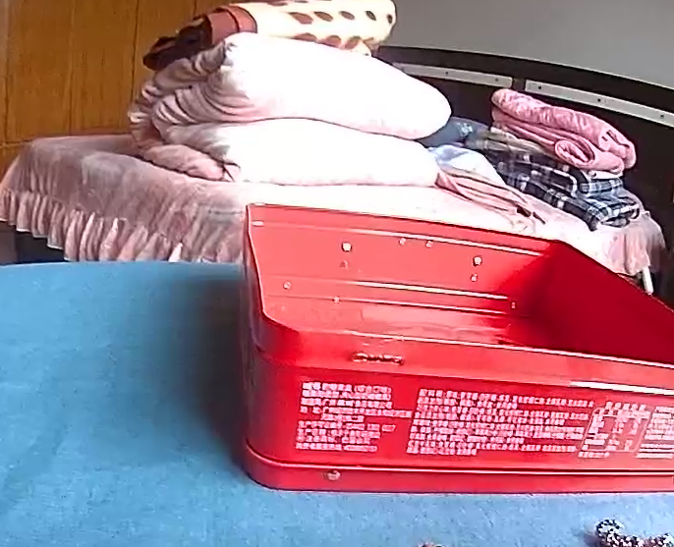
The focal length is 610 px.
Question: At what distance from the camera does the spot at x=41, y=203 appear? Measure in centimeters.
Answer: 180.5 cm

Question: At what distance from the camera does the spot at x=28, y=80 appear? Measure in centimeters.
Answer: 294.6 cm

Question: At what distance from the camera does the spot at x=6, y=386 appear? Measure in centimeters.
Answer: 27.0 cm

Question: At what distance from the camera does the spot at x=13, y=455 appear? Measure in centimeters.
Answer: 21.8 cm

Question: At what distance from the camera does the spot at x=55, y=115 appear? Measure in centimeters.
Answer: 311.6 cm

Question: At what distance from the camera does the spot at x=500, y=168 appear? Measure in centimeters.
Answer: 196.7 cm

